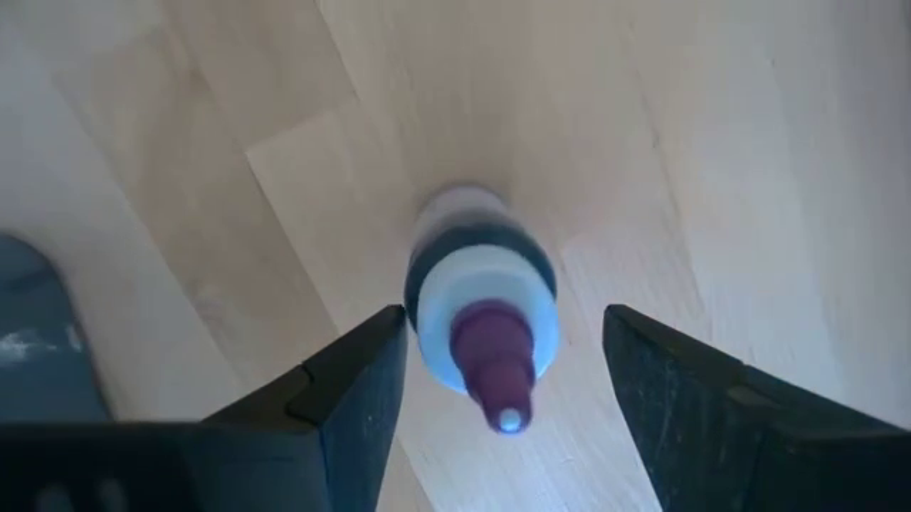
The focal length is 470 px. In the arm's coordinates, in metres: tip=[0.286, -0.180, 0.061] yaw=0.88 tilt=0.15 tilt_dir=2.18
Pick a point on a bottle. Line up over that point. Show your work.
Bottle: pixel (481, 279)
Spot straight below the gripper: (499, 333)
Error right in the image ~ -0.006 m
Error up in the image ~ 0.016 m
Image right, in the arm's axes = (cos(yaw), sin(yaw)) = (cos(0.88), sin(0.88)) = (0.637, 0.771)
Image up, in the arm's axes = (-sin(yaw), cos(yaw)) = (-0.771, 0.637)
Move = error right * image right + error up * image up = -0.006 * (0.637, 0.771) + 0.016 * (-0.771, 0.637) = (-0.016, 0.006) m
New position = tip + move = (0.286, -0.180) + (-0.016, 0.006) = (0.270, -0.174) m
Distance to move = sqrt((-0.016)**2 + 0.006**2) = 0.017 m
Lined up before the move (within 0.02 m)? 0.017 < 0.02, so yes
